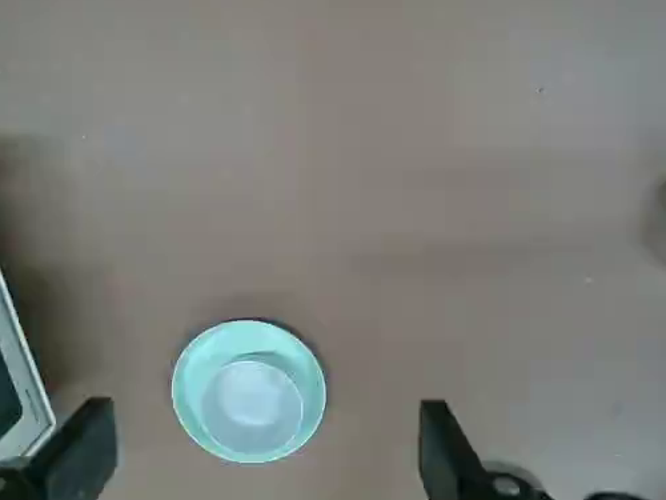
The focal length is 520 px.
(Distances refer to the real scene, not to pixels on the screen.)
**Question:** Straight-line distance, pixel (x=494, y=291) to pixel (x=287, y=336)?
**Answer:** 0.248 m

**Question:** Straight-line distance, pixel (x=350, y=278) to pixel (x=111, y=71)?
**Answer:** 0.355 m

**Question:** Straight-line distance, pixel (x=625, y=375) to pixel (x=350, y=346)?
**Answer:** 0.330 m

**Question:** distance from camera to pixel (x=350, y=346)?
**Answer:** 0.626 m

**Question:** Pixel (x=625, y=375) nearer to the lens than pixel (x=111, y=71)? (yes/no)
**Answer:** No

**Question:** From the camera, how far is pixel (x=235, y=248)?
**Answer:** 0.596 m

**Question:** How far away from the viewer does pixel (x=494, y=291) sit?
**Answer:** 0.614 m

